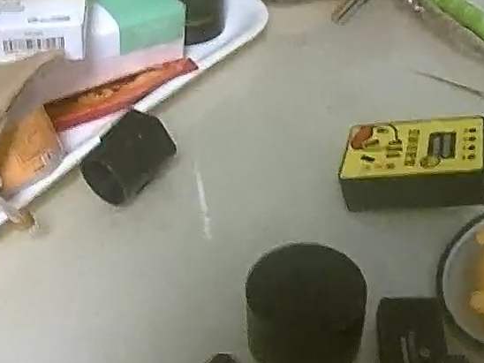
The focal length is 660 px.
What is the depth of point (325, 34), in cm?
55.2
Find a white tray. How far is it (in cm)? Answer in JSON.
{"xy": [245, 16], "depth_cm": 53.5}
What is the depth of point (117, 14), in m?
0.432
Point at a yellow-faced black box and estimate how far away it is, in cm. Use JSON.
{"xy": [422, 163], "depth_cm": 37.8}
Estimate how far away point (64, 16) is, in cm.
37.1
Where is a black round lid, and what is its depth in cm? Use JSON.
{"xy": [304, 291], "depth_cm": 30.5}
